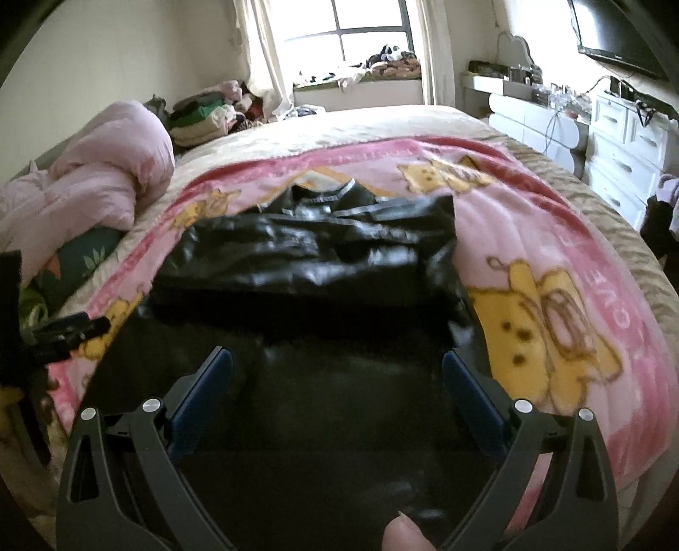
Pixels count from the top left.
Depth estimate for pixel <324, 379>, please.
Approx. 8.1 inches.
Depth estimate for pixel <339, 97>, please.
Approx. 89.4 inches.
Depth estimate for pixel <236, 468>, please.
Approx. 6.0 inches.
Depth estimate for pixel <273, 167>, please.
Approx. 27.7 inches.
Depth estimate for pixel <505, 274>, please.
Approx. 10.1 inches.
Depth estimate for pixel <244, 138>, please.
Approx. 52.4 inches.
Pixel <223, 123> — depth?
Approx. 64.7 inches.
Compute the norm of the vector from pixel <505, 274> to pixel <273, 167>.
Approx. 26.4 inches.
